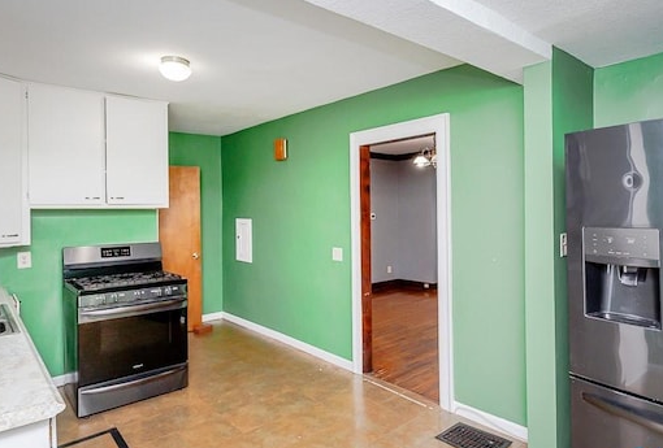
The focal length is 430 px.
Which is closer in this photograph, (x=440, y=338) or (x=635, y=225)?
(x=635, y=225)

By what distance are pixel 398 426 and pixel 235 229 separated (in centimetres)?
329

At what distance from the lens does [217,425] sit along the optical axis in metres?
2.93

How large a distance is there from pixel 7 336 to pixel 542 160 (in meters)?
2.70

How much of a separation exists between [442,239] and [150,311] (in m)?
2.28

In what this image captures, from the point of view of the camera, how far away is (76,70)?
119 inches

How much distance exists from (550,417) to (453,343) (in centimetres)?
87

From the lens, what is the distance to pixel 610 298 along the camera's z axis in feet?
6.42

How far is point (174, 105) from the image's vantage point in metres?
4.04

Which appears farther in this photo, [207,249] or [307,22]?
[207,249]

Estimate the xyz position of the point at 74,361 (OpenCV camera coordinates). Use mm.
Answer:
(-1905, 1024, 3210)

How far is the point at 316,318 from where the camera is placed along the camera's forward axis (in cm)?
425

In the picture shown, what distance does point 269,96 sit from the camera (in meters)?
3.74

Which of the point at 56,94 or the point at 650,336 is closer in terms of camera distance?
the point at 650,336

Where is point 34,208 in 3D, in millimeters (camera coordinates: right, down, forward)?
(-2278, -118, 3335)

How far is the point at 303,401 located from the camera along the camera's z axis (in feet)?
10.7

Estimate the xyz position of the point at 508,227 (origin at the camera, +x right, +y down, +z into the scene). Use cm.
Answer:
(113, 3, 275)

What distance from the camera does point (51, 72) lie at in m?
3.05

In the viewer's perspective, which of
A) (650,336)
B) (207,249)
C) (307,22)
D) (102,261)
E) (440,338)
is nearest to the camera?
(650,336)

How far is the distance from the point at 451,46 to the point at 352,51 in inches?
31.5

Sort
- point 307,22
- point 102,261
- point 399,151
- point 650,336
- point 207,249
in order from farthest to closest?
point 399,151, point 207,249, point 102,261, point 307,22, point 650,336

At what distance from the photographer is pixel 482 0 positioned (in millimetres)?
1811

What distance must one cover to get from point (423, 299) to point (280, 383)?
3.62 m
